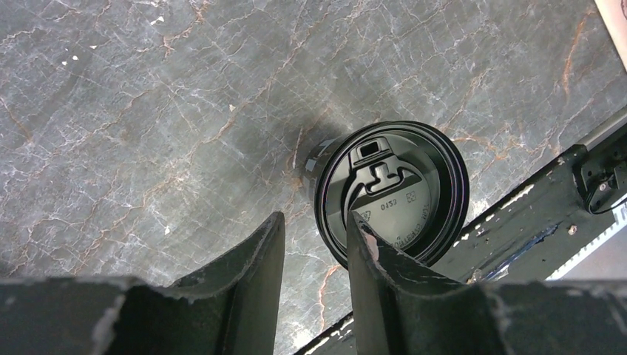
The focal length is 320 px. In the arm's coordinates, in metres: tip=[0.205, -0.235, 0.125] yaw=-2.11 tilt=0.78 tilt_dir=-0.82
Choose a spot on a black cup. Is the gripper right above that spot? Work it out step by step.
Black cup: at (386, 171)
Where the gripper would land: (278, 181)
Gap right in the picture ≈ 0.051 m
Gap up in the picture ≈ 0.016 m
Picture right, in the arm's axes = (cos(yaw), sin(yaw)) = (cos(-2.11), sin(-2.11)) = (-0.513, -0.858)
Picture up, in the arm's axes = (-sin(yaw), cos(yaw)) = (0.858, -0.513)
Move = gap right × picture right + gap up × picture up = 0.051 × (-0.513, -0.858) + 0.016 × (0.858, -0.513) = (-0.012, -0.052) m
Target = tip + move = (0.205, -0.235) + (-0.012, -0.052) = (0.193, -0.287) m
Length of the move = √((-0.012)² + (-0.052)²) = 0.053 m
Lined up (within 0.02 m)? 0.053 ≥ 0.02, so no
